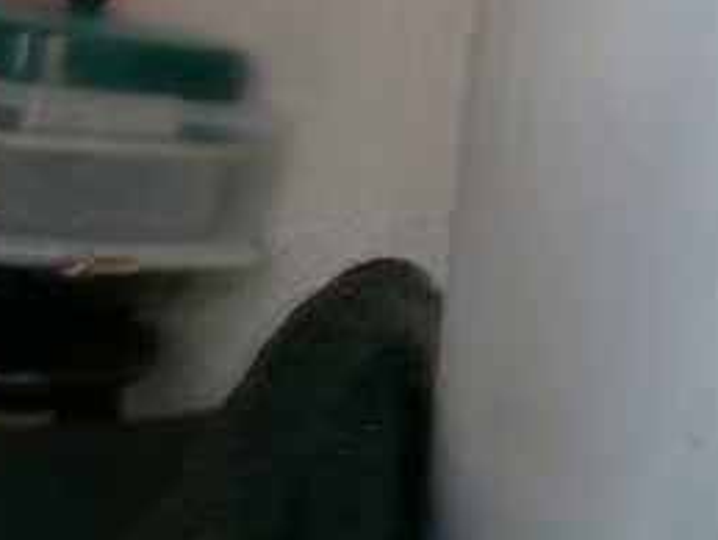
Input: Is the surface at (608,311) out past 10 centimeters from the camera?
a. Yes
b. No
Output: b
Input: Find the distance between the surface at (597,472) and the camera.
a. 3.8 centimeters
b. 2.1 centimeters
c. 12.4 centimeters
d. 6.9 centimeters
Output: d
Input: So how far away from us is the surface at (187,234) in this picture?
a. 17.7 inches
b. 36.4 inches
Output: b
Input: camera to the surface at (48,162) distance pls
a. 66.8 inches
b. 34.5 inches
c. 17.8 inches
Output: b
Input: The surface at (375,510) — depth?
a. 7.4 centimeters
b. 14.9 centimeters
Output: a
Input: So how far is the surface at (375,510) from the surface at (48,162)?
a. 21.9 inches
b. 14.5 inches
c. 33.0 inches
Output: c
